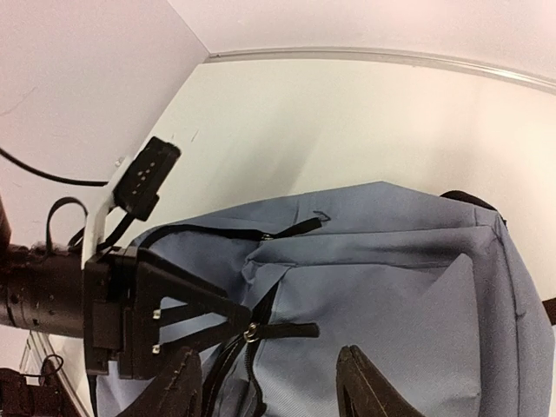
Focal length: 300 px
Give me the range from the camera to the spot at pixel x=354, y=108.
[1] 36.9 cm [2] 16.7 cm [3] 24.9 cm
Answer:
[1] 36.9 cm
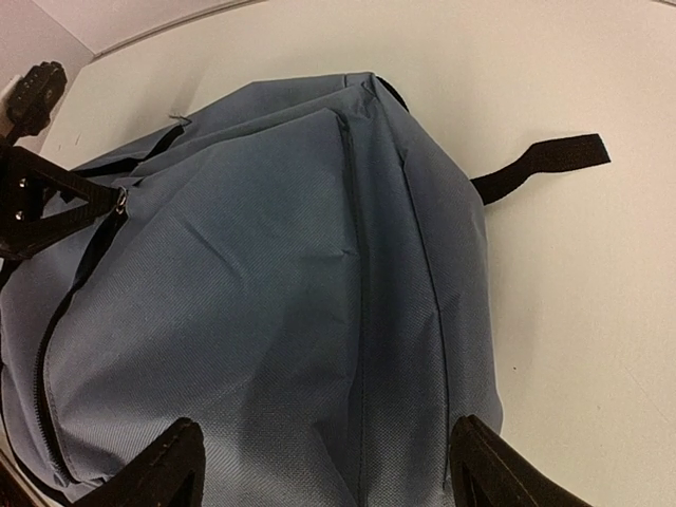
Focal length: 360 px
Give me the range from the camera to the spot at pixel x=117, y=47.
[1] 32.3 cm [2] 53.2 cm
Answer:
[2] 53.2 cm
